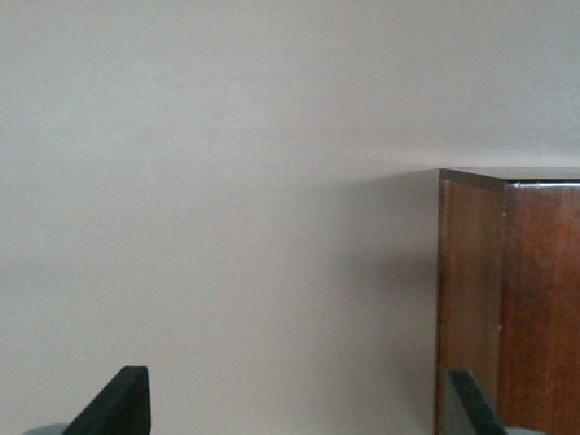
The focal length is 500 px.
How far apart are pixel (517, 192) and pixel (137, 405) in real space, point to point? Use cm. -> 31.4
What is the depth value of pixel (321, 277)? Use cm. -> 60.3
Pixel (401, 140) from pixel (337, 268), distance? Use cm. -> 17.0
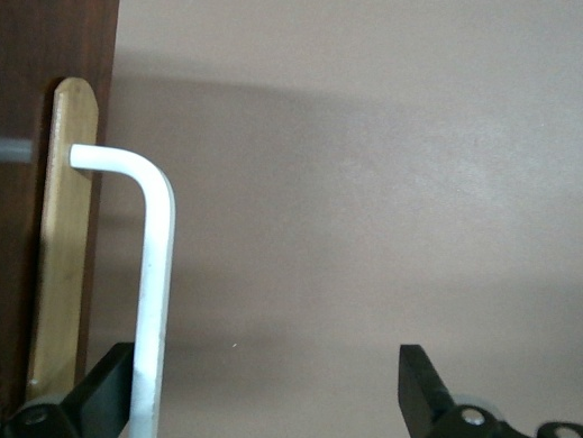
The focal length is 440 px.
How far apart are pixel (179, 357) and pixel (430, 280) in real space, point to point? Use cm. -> 17.7
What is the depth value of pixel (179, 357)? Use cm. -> 28.9
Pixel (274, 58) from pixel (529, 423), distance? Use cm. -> 30.9
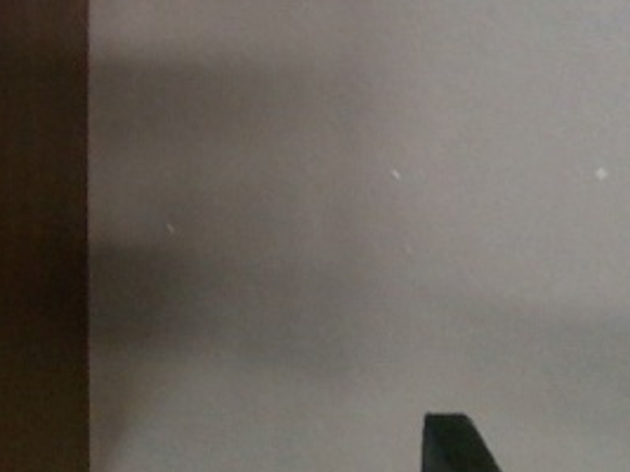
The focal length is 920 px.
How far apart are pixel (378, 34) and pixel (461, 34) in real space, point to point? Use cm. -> 2.6
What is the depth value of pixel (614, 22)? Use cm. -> 28.4
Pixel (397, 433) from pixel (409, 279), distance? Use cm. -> 5.6
